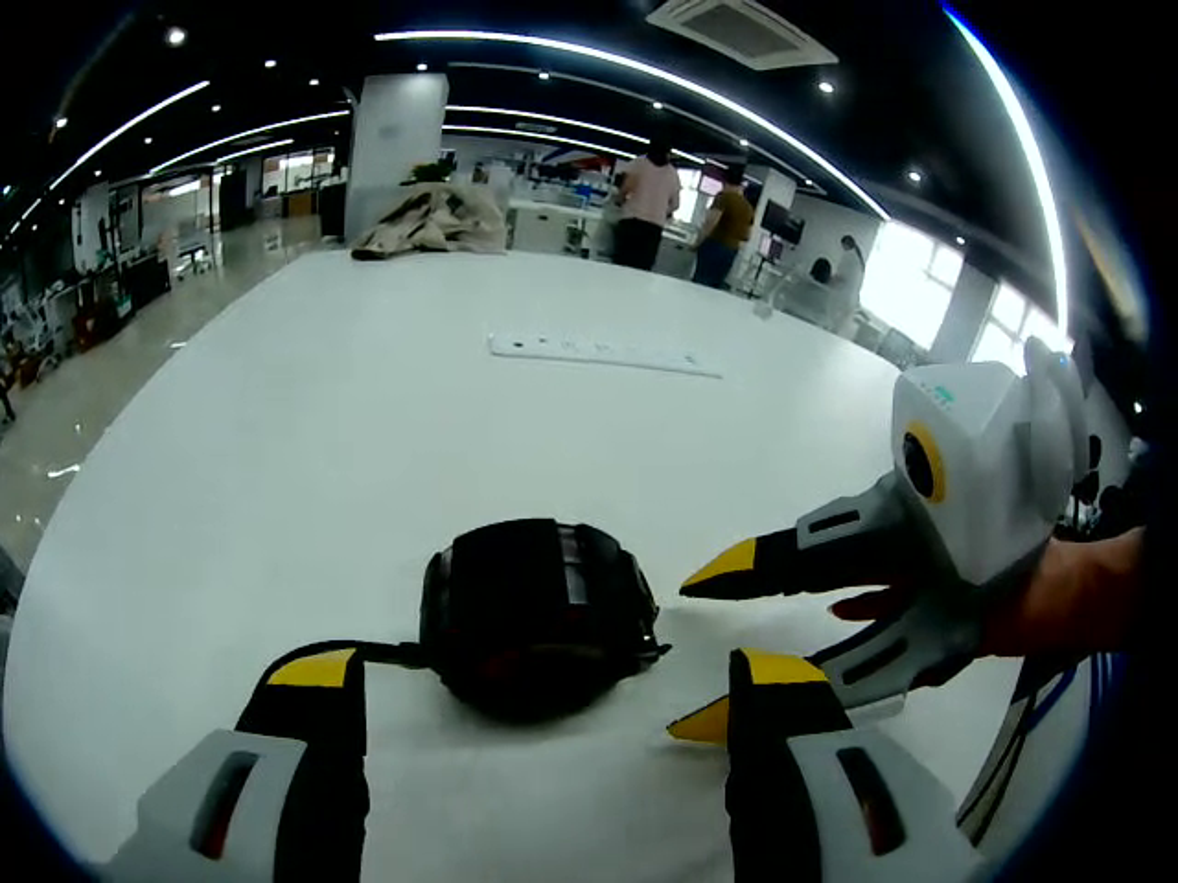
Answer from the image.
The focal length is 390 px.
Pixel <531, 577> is 8.3 cm above the table.
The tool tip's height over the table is 6.7 cm.
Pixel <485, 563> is 8.0 cm above the table.
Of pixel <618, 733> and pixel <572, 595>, pixel <618, 733> is lower.
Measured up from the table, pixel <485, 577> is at 7.9 cm.
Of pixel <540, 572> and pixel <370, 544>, pixel <370, 544> is lower.
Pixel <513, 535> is 8.4 cm above the table.
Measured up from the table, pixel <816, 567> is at 8.0 cm.
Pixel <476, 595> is 7.6 cm above the table.
